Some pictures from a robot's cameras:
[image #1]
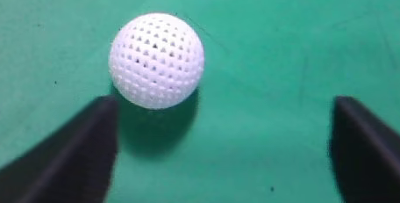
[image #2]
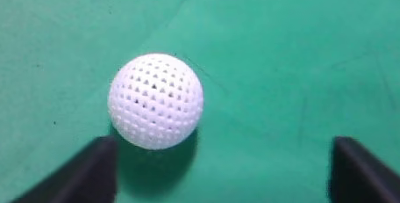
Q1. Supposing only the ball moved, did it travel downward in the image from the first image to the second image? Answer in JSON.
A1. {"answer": "yes"}

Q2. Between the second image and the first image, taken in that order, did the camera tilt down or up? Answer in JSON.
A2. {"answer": "down"}

